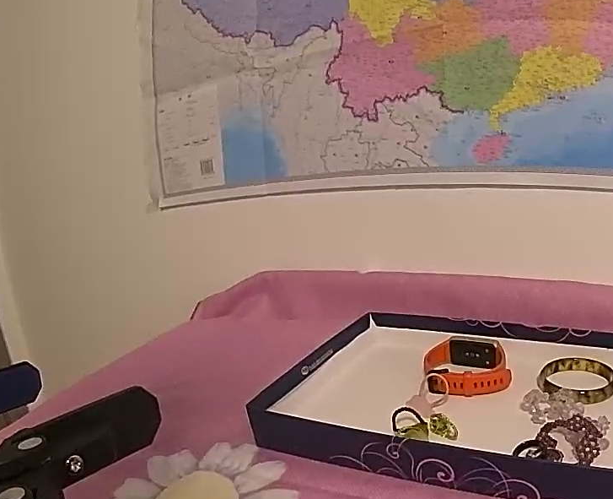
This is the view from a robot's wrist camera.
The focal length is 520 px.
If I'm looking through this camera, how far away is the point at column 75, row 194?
roughly 0.944 metres

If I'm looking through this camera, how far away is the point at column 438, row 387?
roughly 0.369 metres

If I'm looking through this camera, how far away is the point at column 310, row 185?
roughly 0.621 metres

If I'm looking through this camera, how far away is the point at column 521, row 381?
roughly 0.364 metres

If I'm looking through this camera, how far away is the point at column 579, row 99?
roughly 0.423 metres

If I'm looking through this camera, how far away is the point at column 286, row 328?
roughly 0.573 metres

